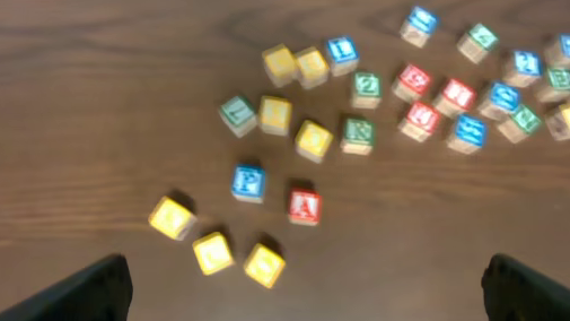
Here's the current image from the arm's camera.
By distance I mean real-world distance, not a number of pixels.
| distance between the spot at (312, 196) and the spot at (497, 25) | 14.2 in |
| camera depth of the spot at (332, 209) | 16.4 in |
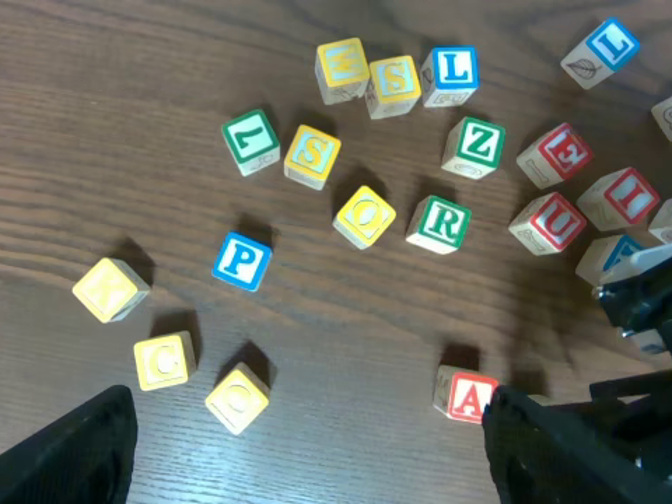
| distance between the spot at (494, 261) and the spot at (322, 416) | 6.5 in |
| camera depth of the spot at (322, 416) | 12.4 in |
